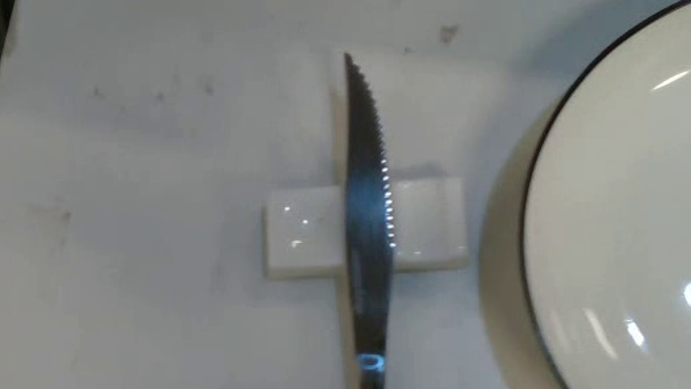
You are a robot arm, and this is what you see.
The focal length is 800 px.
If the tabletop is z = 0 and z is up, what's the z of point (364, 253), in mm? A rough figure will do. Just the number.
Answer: 15
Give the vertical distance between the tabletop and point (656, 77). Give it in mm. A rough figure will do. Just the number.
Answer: 19
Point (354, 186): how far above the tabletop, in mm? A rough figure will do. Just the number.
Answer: 16
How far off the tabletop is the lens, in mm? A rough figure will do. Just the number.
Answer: 306
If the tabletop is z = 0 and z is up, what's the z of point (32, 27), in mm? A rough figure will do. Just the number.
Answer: 0
